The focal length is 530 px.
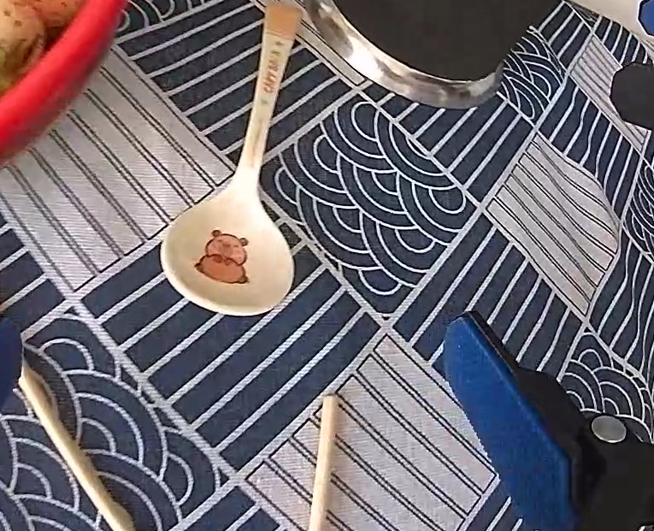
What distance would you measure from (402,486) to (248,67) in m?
0.17

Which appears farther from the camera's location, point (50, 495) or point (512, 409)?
point (50, 495)

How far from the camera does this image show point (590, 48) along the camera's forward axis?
0.32 m

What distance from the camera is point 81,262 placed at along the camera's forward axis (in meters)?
0.15

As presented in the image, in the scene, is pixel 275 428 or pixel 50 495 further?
pixel 275 428

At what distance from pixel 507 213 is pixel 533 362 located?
68mm

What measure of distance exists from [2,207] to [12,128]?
6.9cm

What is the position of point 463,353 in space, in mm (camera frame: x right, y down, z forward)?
(30, 20, 111)

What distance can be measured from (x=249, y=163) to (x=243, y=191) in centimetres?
1.1

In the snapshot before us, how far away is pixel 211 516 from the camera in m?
0.14

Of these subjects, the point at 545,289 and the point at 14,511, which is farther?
the point at 545,289

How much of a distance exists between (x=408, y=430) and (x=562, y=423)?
0.336 feet

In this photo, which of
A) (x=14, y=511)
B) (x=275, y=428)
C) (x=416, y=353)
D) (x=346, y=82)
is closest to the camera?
(x=14, y=511)

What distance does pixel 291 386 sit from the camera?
0.17 metres

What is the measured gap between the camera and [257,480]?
154mm

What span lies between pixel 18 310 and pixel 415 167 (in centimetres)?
16.3

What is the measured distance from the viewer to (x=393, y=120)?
0.22m

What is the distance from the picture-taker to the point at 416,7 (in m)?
0.20

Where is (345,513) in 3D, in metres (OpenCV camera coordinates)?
(0.009, 0.082, 0.161)

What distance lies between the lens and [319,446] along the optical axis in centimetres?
16.2

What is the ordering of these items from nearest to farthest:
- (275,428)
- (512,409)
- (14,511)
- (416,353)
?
1. (512,409)
2. (14,511)
3. (275,428)
4. (416,353)

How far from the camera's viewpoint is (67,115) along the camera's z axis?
170 millimetres

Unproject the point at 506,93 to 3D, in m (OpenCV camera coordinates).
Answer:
(0.101, -0.088, 0.265)
